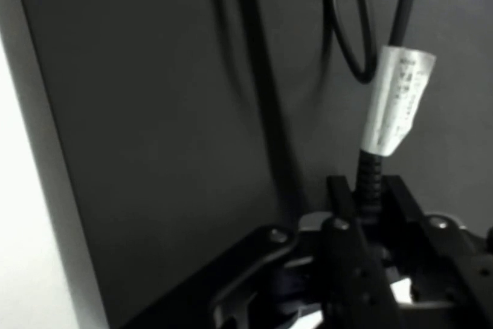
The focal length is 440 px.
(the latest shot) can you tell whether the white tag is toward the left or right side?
right
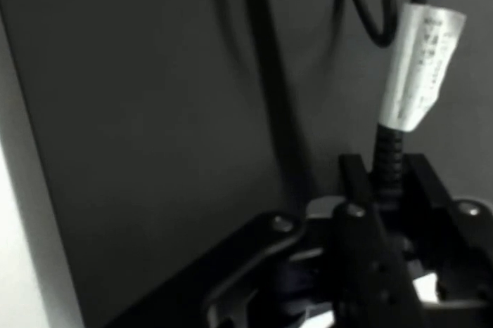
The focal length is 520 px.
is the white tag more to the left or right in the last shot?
right
